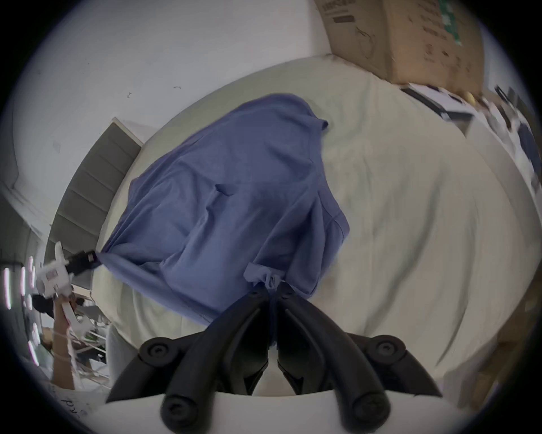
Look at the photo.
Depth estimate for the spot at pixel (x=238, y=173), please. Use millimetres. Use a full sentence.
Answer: Relative to the camera, the spot at pixel (x=238, y=173) sits at a depth of 240 mm.
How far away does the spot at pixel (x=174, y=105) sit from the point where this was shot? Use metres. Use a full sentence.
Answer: From the lens, the spot at pixel (x=174, y=105) is about 0.779 m away.
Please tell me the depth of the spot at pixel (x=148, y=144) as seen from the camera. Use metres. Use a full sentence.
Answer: Measured from the camera, the spot at pixel (x=148, y=144) is 0.813 m away.
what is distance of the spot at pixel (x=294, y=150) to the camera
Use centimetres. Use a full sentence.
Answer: The range from the camera to the spot at pixel (x=294, y=150) is 22.2 cm.
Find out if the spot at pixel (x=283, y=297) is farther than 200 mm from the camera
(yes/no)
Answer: No.
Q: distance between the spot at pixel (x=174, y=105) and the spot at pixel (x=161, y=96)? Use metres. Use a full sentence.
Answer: The direct distance between the spot at pixel (x=174, y=105) and the spot at pixel (x=161, y=96) works out to 0.128 m.
